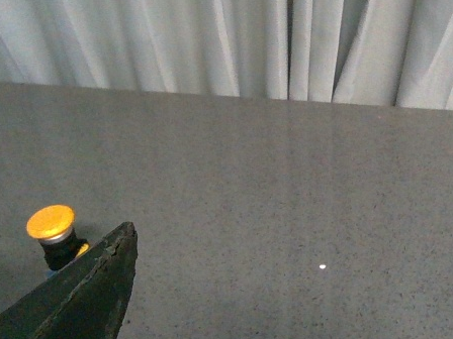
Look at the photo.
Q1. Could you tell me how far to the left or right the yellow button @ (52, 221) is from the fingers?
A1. 19.5 centimeters left.

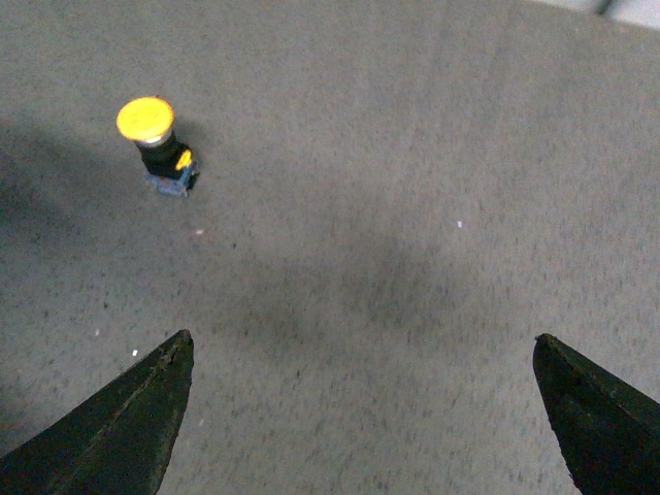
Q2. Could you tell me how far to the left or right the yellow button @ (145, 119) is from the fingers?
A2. 13.4 centimeters left.

